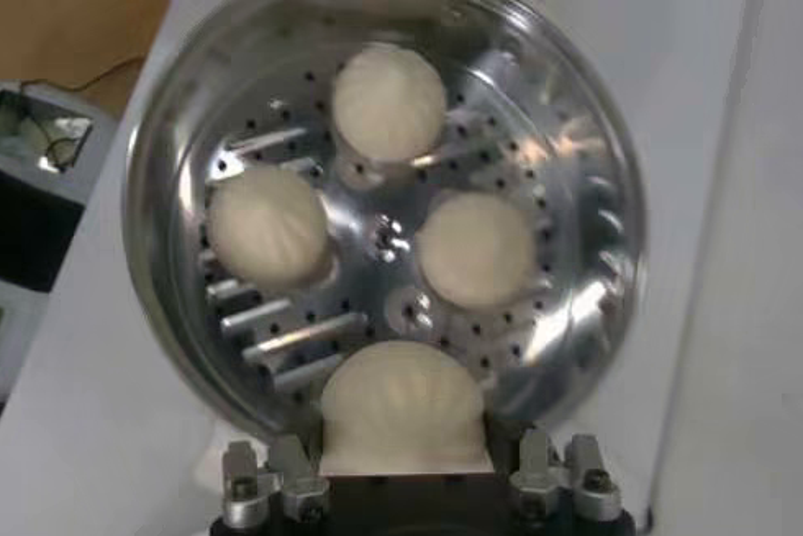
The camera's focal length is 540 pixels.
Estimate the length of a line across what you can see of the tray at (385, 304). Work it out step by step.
Real size: about 28.7 cm
Edges: (125, 218), (643, 218)
Size in the image = 643 - 125 = 518 px
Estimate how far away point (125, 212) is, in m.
0.277
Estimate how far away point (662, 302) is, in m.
0.554
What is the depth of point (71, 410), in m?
0.466
